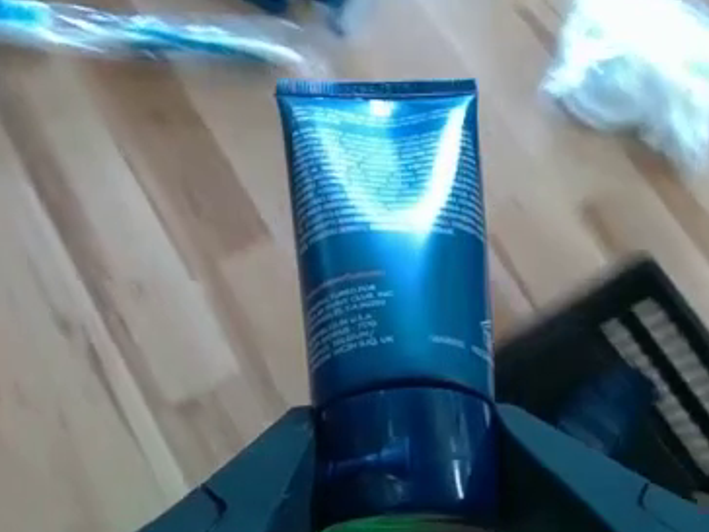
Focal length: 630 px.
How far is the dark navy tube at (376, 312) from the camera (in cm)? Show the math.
Actual span ≈ 3.1 cm
Opposite edges: (306, 317), (487, 306)
Span in the image = √((487 − 306)² + (317 − 306)²) = 181 px
Depth = focal length × actual span ÷ span in the image = 630 × 3.1 ÷ 181 = 10.8 cm
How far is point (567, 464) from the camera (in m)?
0.080
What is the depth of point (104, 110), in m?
0.313
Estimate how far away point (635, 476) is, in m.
0.076
